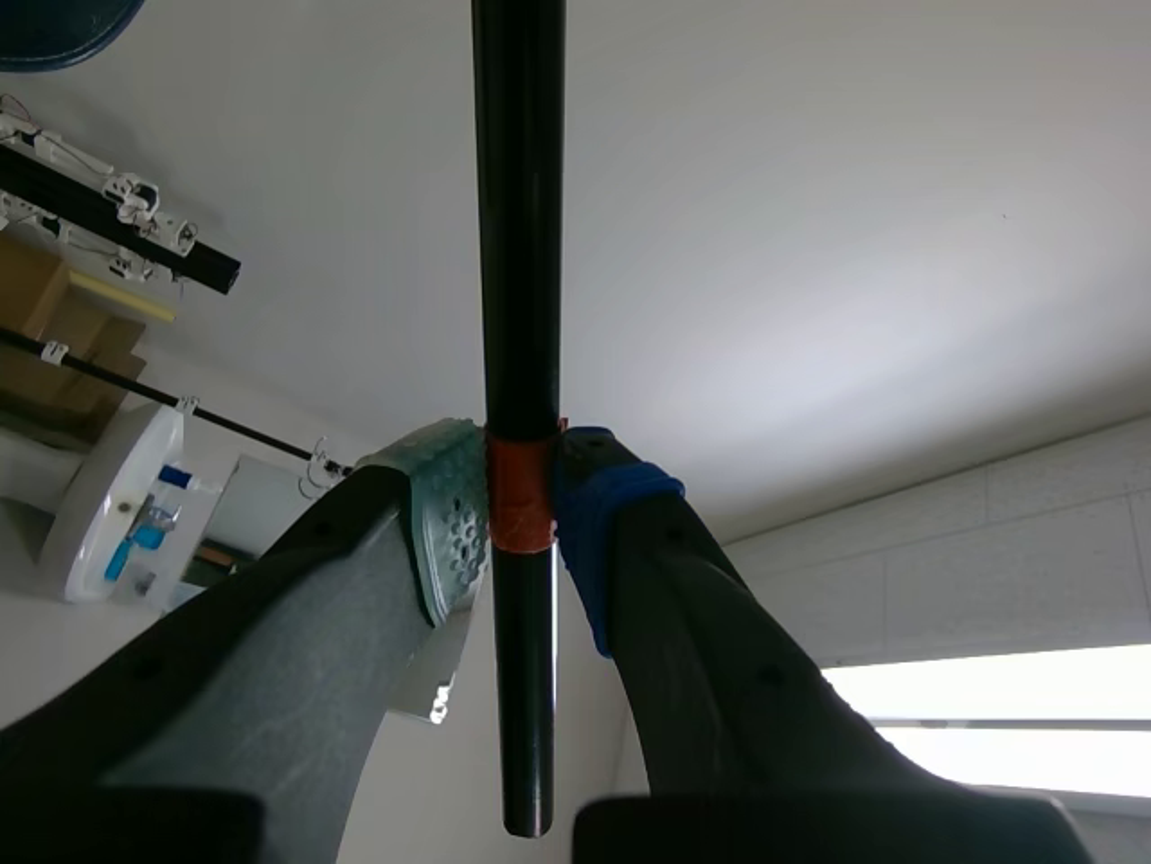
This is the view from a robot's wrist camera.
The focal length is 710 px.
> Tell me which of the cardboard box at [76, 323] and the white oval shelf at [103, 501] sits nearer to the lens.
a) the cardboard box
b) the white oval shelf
b
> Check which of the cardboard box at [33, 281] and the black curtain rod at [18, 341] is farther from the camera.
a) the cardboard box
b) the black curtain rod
a
